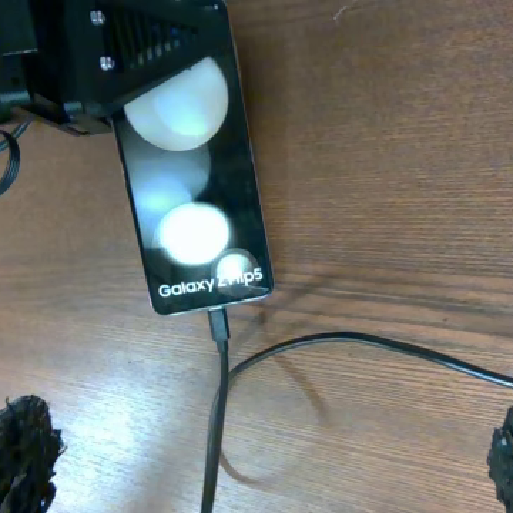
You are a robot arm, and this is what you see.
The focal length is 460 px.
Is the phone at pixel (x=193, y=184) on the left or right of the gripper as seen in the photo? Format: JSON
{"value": "left"}
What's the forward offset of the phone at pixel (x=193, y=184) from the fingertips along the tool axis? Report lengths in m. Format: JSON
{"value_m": 0.170}
